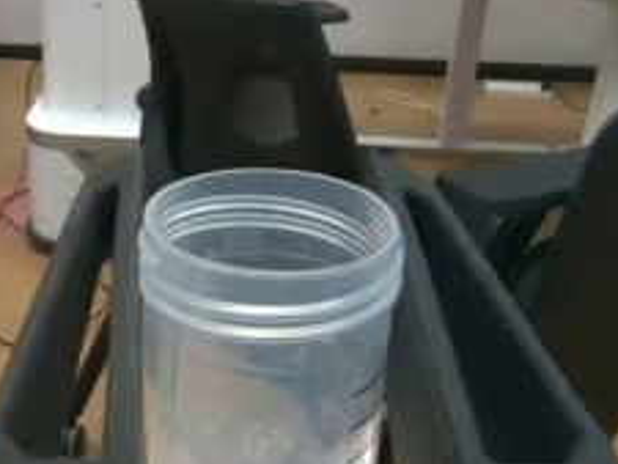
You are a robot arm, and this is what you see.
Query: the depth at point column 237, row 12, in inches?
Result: ~27 in
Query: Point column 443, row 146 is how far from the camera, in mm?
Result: ~2538 mm
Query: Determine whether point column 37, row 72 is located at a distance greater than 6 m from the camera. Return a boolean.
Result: false
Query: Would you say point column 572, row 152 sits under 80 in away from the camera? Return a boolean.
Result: true
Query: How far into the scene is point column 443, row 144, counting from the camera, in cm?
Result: ~253 cm
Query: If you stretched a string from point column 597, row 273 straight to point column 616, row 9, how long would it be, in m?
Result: ~0.76 m
